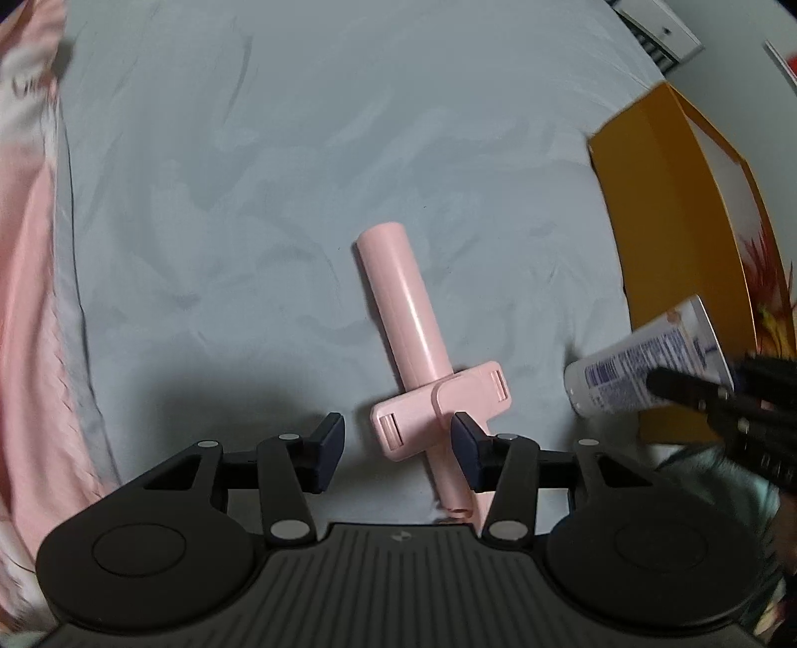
Input: The pink tube @ (388, 259) — real length?
Output: 3.1 inches
Input: Hey, how wide's the pink tube @ (388, 259)?
Output: 1.0 inches
Input: For the orange box @ (682, 196) and the pink tube @ (388, 259), which is farther from the camera?
Output: the orange box
